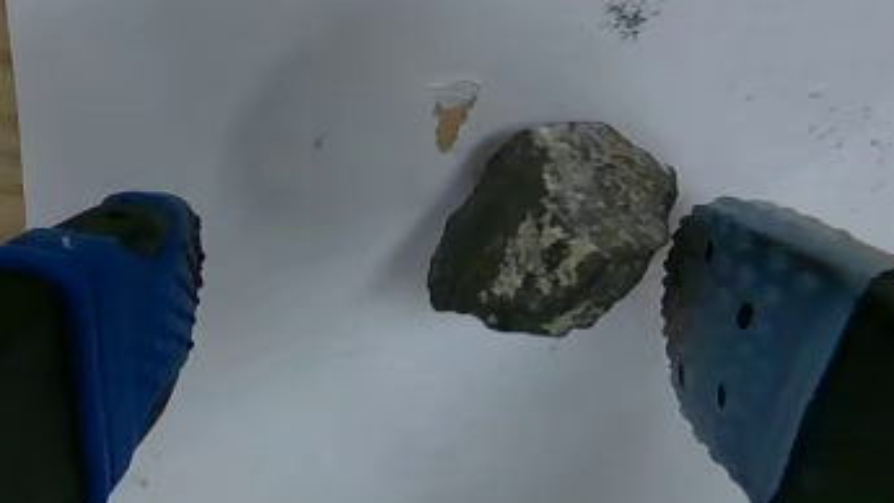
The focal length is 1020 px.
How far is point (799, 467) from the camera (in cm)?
10.3
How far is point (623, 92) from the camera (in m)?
0.115
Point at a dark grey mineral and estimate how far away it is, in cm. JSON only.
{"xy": [561, 224], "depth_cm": 10.0}
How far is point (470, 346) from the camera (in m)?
0.132
